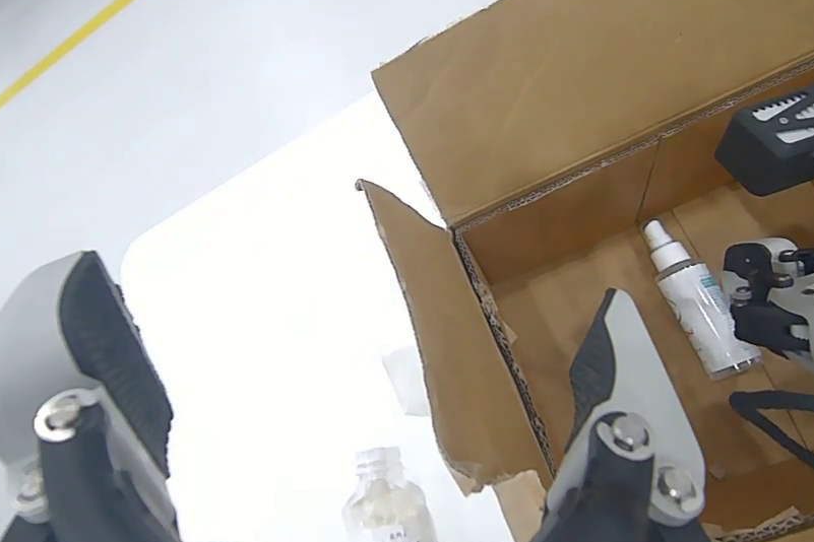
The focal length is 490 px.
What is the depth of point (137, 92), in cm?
182.2
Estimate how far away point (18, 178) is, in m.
1.95
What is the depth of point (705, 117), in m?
0.31
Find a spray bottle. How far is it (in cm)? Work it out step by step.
Pixel: (691, 298)
Edges: (648, 222), (738, 370)
Apparent size = √((738 − 648)² + (370 − 222)²) = 173 px
Actual size ≈ 13.8 cm
Distance from the camera = focal length × actual size ÷ apparent size = 490 × 13.8 ÷ 173 = 39.1 cm
